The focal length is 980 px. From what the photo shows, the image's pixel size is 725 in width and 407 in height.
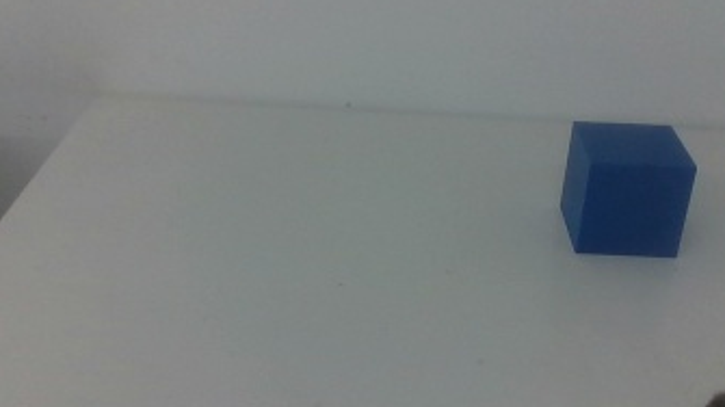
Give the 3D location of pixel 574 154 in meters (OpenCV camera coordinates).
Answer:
(0.108, -0.025, 0.495)

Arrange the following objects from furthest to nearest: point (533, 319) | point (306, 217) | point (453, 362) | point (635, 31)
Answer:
point (635, 31) > point (306, 217) > point (533, 319) > point (453, 362)

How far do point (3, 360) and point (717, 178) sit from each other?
39.7 centimetres

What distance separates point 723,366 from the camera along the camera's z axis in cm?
40.8

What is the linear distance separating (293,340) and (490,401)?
9.0 centimetres

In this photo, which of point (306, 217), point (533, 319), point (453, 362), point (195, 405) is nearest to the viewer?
point (195, 405)

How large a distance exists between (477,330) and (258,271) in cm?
11.1

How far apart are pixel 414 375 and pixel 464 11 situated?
28.6cm

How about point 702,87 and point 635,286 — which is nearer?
point 635,286

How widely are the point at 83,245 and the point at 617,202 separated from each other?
0.864ft

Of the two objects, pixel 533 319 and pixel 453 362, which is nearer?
pixel 453 362

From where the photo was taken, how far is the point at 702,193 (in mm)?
550

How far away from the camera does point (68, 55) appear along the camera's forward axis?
650mm

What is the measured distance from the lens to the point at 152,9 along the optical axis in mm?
628

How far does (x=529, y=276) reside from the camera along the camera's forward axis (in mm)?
470

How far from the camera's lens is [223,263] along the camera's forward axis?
47.9 cm

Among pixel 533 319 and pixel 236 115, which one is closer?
pixel 533 319

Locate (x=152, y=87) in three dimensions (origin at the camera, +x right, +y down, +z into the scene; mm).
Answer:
(-139, -77, 655)

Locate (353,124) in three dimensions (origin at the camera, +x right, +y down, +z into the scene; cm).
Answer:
(-0.5, -5.1, 63.0)

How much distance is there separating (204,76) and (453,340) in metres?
0.303

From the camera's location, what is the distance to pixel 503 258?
484mm

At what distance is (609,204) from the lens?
0.470 metres

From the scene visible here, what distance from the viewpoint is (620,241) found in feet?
1.580
